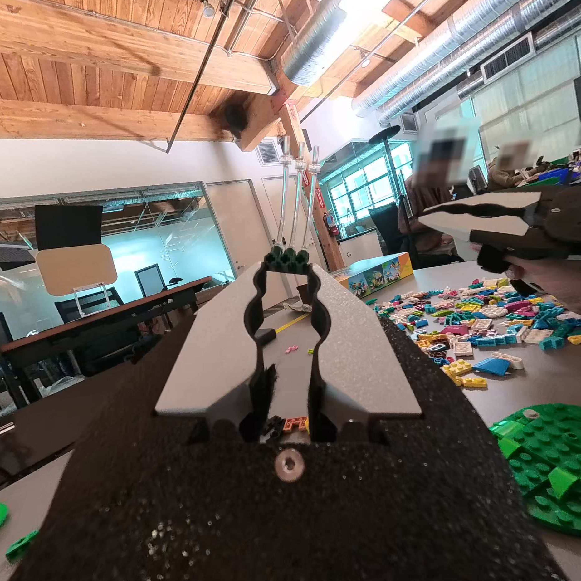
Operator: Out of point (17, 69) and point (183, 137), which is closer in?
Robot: point (17, 69)
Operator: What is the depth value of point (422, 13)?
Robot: 3.69 meters
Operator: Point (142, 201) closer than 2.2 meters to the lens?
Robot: nope
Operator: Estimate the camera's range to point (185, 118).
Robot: 3.93 meters
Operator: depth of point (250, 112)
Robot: 4.14 meters
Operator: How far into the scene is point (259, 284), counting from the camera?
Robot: 0.11 meters
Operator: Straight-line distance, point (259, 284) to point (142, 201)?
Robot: 4.32 meters
